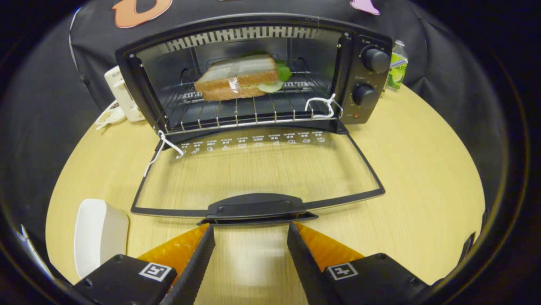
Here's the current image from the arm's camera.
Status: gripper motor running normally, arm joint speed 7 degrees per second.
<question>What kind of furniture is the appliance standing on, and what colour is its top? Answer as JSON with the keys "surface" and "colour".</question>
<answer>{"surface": "table", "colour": "light tan"}</answer>
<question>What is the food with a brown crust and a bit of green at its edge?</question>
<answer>A sandwich</answer>
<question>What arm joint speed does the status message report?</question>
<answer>The reported arm joint speed is 7 degrees per second.</answer>
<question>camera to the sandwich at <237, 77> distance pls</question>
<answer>Around 17.7 centimeters.</answer>
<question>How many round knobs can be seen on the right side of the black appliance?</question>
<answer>Two knobs</answer>
